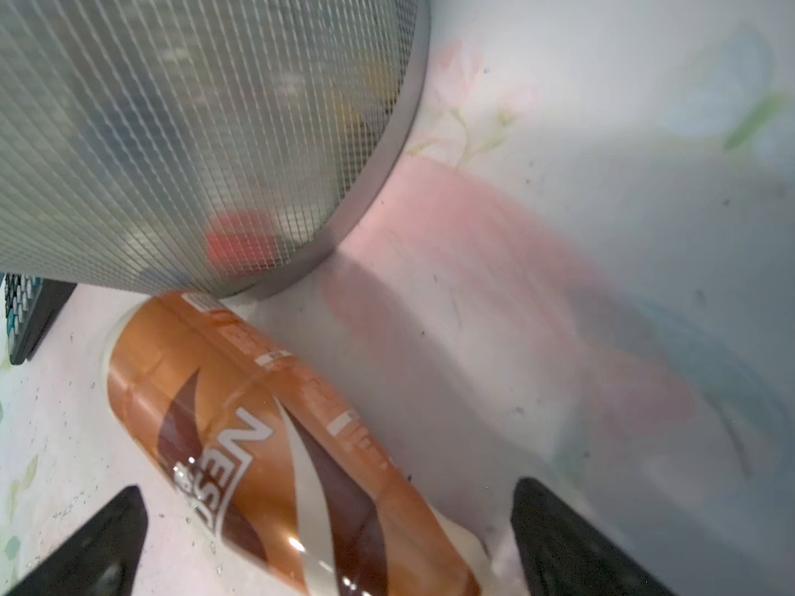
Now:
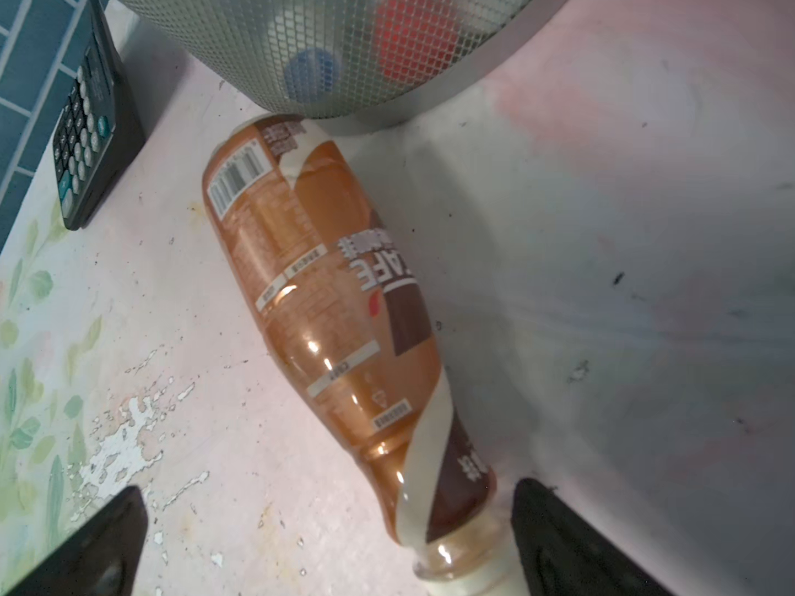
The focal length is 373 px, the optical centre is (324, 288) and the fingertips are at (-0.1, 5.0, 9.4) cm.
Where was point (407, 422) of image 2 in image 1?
out of view
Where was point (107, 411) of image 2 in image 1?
[37, 556]
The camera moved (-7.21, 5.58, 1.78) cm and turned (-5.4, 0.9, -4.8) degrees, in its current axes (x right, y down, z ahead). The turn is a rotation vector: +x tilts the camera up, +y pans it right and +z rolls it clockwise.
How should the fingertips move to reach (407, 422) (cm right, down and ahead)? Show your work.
Match in image 1: out of view, so can't triangulate
Depth by eye ≈ 10.2 cm
Right of the camera ≈ 2.3 cm
Down from the camera ≈ 3.4 cm
Offset = (right, down, depth) − fingertips = (2.3, 3.4, 10.2) − (-0.1, 5.0, 9.4) = (2.4, -1.6, 0.8) cm
Between the fingers? maybe
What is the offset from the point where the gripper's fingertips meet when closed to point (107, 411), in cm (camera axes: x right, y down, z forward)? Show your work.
Match in image 1: (37, 556)
Lens distortion: small
Without the rotation = (37, 556) rotated by (5.4, -0.9, 4.8) degrees = (25, 485)
Shift in x = 25 − 107 = -82 px
Pixels from centre = 25 − 324 = -299 px
Depth = (focal length × move right − pixels from centre × move ahead) / shift = (373 × (-7.21) − (-299) × 1.78) / (-82) = (-2689.33 − (-532.22)) / (-82) = -2157.11 / (-82) = 26.3 cm
Right of the camera ≈ -15.4 cm
Down from the camera ≈ 8.1 cm
Offset = (right, down, depth) − fingertips = (-15.4, 8.1, 26.3) − (-0.1, 5.0, 9.4) = (-15.3, 3.1, 16.9) cm
Between the fingers? no
